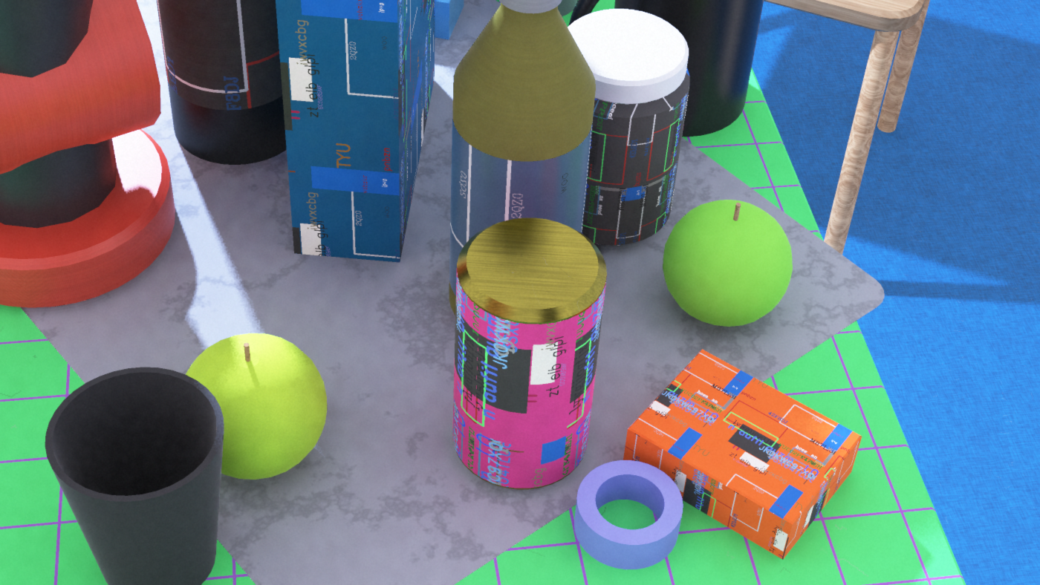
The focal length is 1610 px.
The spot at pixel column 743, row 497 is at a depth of 73.9cm.
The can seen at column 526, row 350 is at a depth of 69.8cm.
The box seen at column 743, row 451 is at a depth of 75.7cm.
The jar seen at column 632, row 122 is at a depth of 82.6cm.
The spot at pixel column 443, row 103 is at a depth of 97.8cm.
